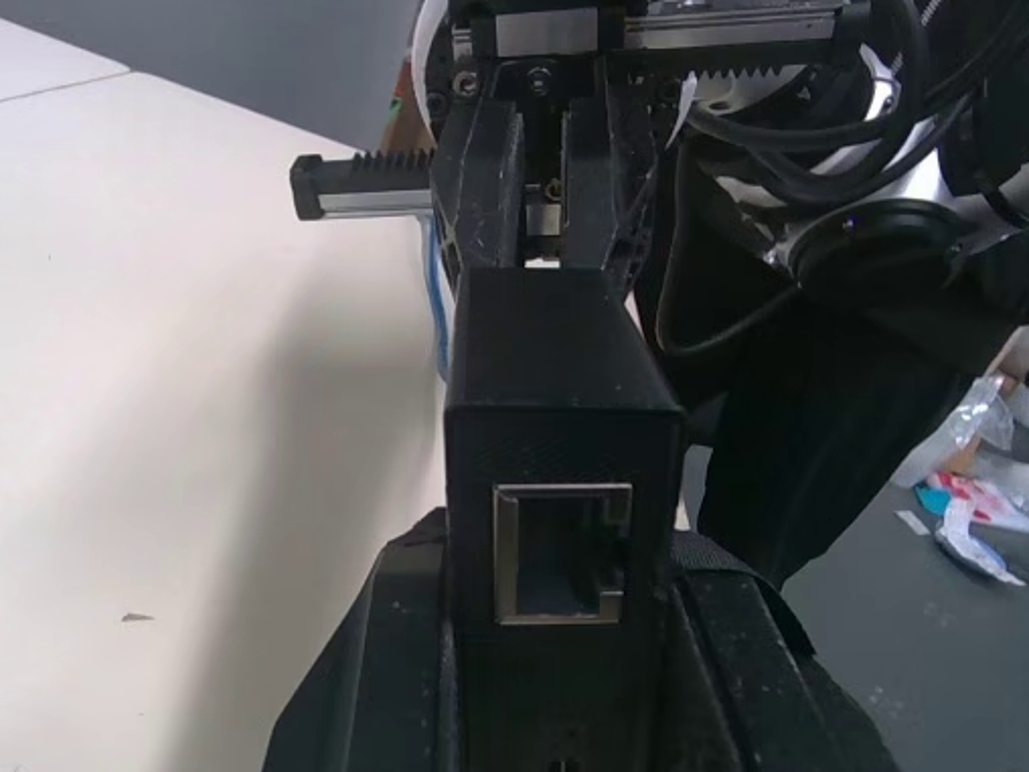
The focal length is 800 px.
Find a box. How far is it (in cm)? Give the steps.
Position in the image: (556, 572)
Opposite edges: (450, 573), (667, 573)
Size in the image = 667 - 450 = 217 px
Physical size ~ 1.9 cm
Distance = focal length * physical size / size in the image = 800 * 1.9 / 217 = 7.0 cm
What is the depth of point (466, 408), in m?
0.064
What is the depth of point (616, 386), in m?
0.067
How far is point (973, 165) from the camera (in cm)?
27.0
